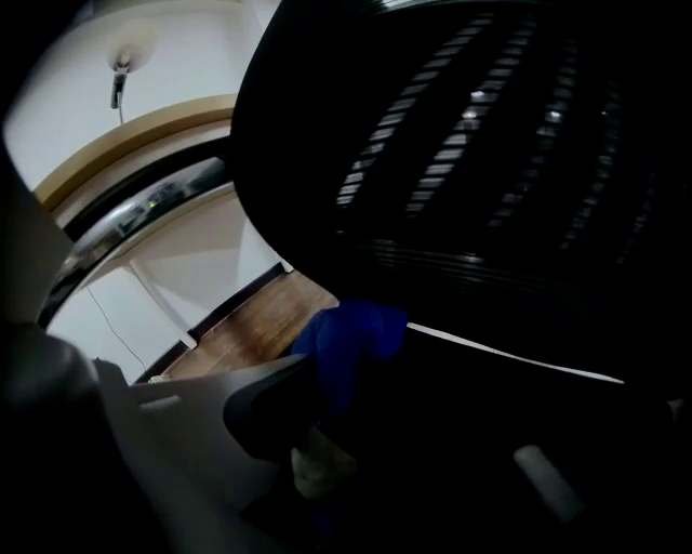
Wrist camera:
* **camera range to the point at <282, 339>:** 76.6 cm
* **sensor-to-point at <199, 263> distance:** 82.5 cm
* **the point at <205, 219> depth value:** 79.9 cm
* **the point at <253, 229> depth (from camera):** 106.2 cm
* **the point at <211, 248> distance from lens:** 86.7 cm
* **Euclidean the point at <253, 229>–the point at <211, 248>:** 31.6 cm
